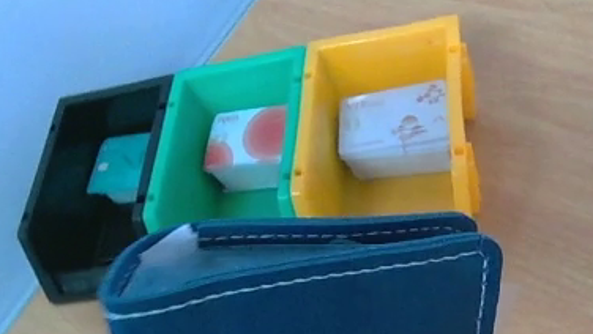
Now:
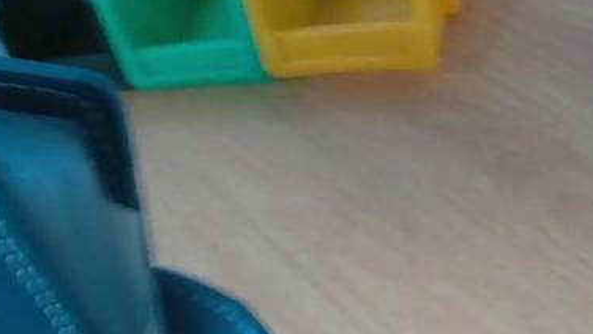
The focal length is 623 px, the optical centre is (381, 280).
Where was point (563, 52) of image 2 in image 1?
[577, 241]
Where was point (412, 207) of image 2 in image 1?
out of view
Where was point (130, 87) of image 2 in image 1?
hidden
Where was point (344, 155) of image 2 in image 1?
out of view
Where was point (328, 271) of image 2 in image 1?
out of view
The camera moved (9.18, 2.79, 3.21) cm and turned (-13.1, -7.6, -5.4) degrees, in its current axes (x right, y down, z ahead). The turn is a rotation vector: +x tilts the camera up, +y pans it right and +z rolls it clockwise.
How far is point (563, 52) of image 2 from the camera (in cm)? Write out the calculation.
Match in image 1: (577, 241)
Lens distortion: small
With the camera's turn undone = (577, 241) rotated by (13.1, 7.6, 5.4) degrees = (693, 112)
Parallax in x = 693 - 563 = 130 px
Pixels from centre = 693 - 381 = 312 px
Depth = (focal length * move right - pixels from centre * move ahead) / parallax = (623 * 9.18 - 312 * 3.21) / 130 = (5719.14 - 1001.52) / 130 = 4717.62 / 130 = 36.3 cm
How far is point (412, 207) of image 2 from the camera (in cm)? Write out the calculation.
Match in image 1: out of view, so can't triangulate
Estimated depth ~ 37.8 cm
